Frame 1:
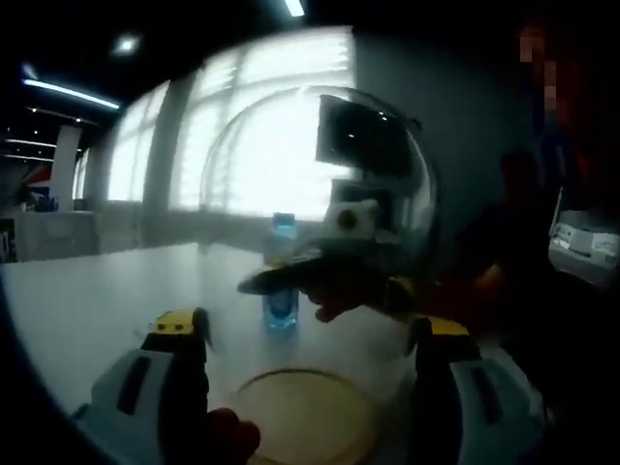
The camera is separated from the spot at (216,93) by 154.3 centimeters.
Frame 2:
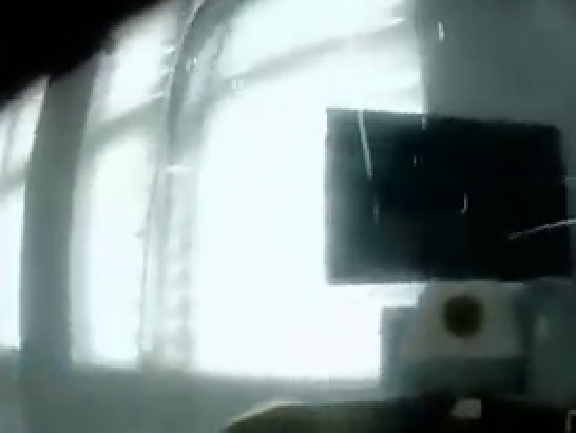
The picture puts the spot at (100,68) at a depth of 233.4 centimeters.
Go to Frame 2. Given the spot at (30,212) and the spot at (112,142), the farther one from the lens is the spot at (30,212).
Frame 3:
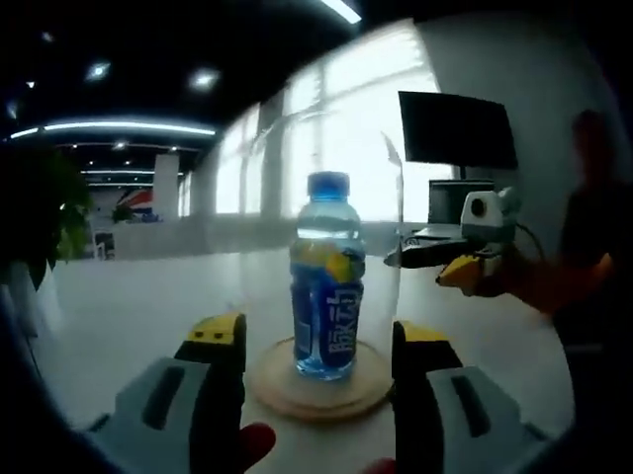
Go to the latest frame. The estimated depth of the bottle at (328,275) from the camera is 16.5 centimeters.
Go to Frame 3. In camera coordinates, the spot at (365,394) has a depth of 15.9 centimeters.
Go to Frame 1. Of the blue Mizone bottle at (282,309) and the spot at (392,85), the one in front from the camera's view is the blue Mizone bottle at (282,309).
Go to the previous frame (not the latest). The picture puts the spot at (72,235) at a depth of 214.9 centimeters.
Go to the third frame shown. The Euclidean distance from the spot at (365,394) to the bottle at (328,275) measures 13.4 centimeters.
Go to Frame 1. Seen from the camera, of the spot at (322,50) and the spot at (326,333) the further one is the spot at (322,50).
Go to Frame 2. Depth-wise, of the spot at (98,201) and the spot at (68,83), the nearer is the spot at (98,201).
